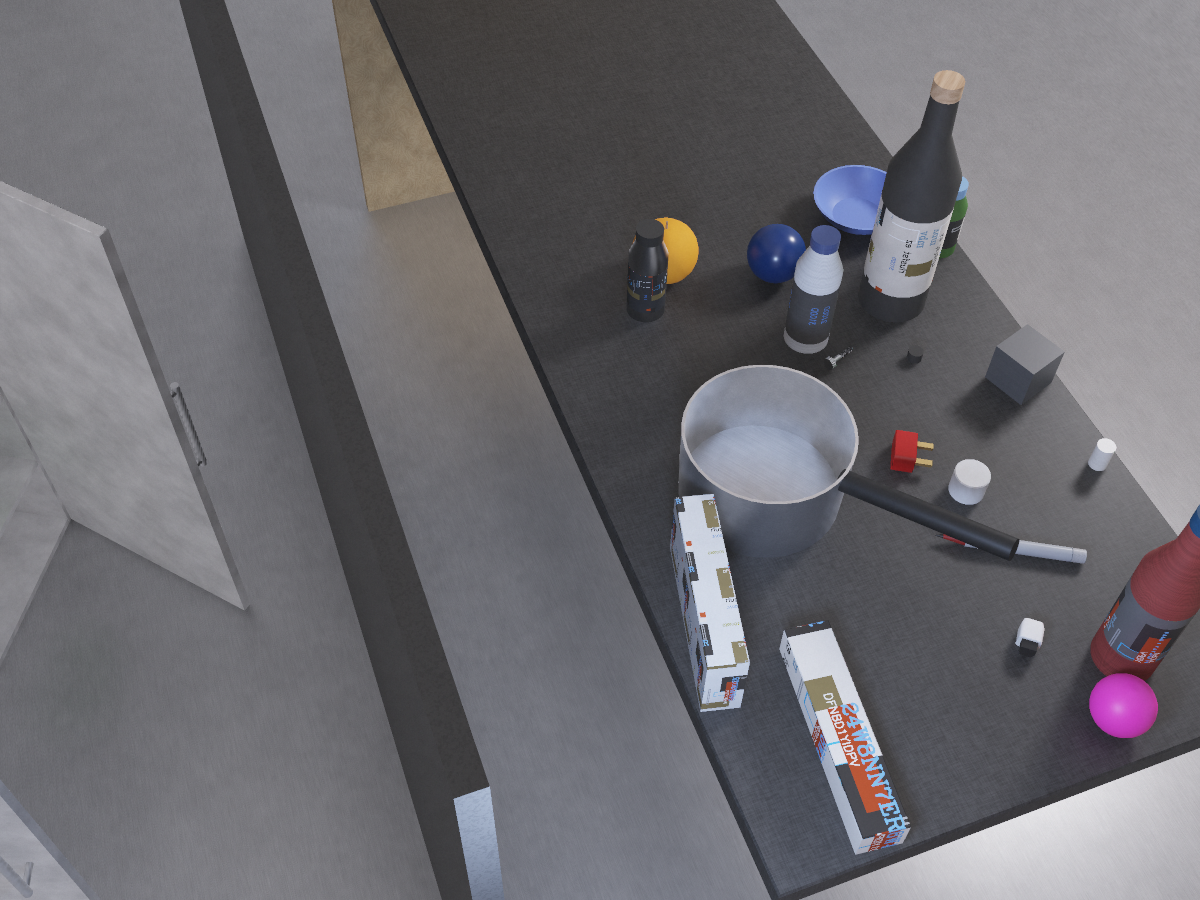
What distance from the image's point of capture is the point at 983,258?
2533 mm

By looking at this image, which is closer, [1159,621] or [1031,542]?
[1159,621]

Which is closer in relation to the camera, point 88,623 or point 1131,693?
point 1131,693

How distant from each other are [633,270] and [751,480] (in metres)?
0.266

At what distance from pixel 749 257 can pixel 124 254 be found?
1.462m

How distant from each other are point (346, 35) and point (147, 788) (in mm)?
1259

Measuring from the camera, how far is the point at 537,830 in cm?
184.8

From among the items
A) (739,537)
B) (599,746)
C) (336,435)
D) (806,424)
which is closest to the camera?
(336,435)

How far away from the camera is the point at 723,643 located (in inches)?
45.58

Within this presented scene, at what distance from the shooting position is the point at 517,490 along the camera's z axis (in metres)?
2.195

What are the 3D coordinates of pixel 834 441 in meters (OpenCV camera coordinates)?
(0.236, -0.009, 1.352)

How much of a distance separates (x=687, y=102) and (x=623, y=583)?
0.751 meters

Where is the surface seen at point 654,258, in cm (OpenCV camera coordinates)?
(5.8, -20.4, 142.8)

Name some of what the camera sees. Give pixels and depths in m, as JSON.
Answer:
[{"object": "charger", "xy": [908, 452], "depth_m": 1.364}, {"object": "pot", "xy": [790, 459], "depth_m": 1.383}]

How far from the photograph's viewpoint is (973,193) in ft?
8.669

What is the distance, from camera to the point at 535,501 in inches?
85.90

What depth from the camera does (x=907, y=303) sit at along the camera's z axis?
1.482 meters

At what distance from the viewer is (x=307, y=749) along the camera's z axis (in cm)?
191.6
